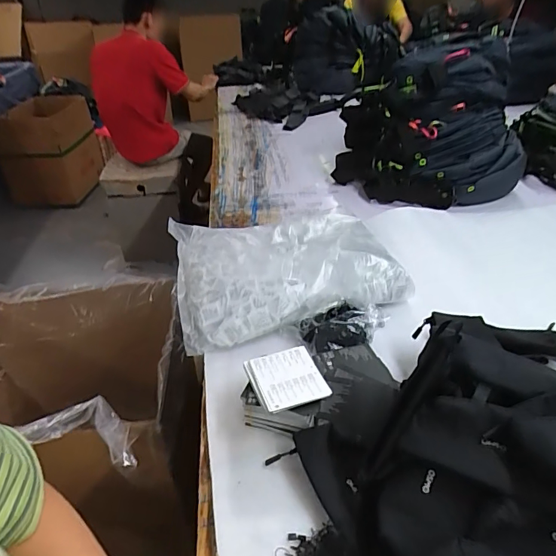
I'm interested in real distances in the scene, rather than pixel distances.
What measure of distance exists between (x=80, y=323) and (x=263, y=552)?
892 mm

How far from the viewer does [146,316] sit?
126.6cm

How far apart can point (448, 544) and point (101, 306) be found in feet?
3.522

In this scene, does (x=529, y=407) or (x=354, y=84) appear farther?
(x=354, y=84)

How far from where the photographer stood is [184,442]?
40.03 inches

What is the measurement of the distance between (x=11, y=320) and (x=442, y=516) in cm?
112.8

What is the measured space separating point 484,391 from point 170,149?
7.819ft

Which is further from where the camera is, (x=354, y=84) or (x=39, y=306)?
(x=354, y=84)

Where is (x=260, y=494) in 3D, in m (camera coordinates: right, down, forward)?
(-0.022, 0.282, 0.573)

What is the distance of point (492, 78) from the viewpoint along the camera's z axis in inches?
54.51

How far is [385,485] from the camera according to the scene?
1.700 ft

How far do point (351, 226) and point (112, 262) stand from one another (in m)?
1.831

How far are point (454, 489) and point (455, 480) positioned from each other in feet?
0.035

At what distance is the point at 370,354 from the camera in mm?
752

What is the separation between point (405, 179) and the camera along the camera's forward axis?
1323 millimetres

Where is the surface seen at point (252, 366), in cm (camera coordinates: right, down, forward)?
(-3.8, 13.3, 66.7)

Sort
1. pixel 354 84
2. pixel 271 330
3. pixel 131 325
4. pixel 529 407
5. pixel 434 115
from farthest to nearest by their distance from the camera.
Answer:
pixel 354 84
pixel 434 115
pixel 131 325
pixel 271 330
pixel 529 407

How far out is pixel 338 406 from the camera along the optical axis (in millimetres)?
652

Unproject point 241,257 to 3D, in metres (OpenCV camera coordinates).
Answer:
(-0.072, -0.040, 0.880)

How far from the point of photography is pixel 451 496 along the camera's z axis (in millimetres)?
482

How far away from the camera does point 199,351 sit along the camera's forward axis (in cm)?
77.8

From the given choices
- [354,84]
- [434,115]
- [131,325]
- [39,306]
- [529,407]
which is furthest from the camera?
[354,84]

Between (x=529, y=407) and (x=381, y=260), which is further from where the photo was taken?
(x=381, y=260)
